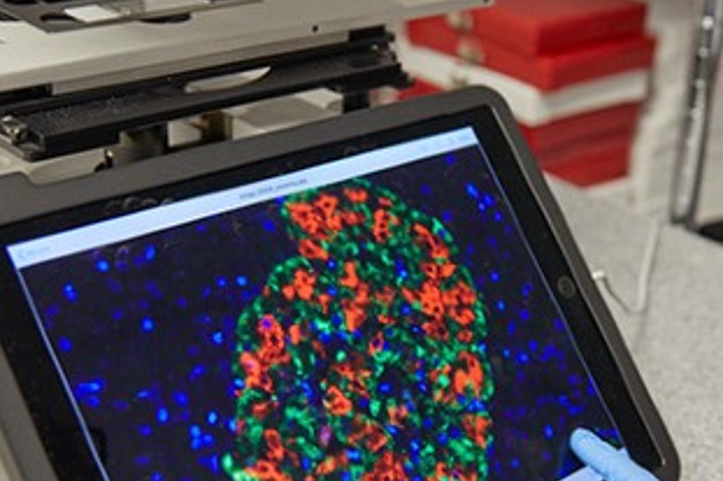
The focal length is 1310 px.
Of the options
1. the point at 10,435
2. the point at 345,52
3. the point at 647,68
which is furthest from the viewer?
the point at 647,68

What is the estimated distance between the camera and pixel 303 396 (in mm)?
660

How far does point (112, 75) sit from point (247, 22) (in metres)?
0.10

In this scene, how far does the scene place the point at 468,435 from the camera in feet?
2.28

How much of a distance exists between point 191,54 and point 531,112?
86 centimetres

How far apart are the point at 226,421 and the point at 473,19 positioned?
3.53 ft

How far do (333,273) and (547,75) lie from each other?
0.90 m

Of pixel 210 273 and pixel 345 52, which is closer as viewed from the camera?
pixel 210 273

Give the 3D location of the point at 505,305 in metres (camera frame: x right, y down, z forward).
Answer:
(0.08, 0.04, 0.74)

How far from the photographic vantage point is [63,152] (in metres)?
0.73

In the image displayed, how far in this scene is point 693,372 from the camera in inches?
37.5

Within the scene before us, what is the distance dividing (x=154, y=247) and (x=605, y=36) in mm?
1073

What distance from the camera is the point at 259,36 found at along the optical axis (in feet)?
2.57

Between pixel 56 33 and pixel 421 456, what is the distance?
32cm

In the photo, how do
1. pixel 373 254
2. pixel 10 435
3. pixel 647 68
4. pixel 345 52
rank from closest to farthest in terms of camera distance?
1. pixel 10 435
2. pixel 373 254
3. pixel 345 52
4. pixel 647 68

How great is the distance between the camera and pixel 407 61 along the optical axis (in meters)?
1.74

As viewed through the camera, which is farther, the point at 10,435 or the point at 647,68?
the point at 647,68

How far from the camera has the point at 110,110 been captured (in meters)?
0.74

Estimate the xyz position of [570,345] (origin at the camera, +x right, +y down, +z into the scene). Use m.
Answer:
(0.12, 0.06, 0.75)

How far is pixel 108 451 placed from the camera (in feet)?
1.94

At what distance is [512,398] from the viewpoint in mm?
721

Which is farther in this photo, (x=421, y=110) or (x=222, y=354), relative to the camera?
(x=421, y=110)

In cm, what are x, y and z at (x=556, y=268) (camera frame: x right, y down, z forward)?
(12, 2, 77)
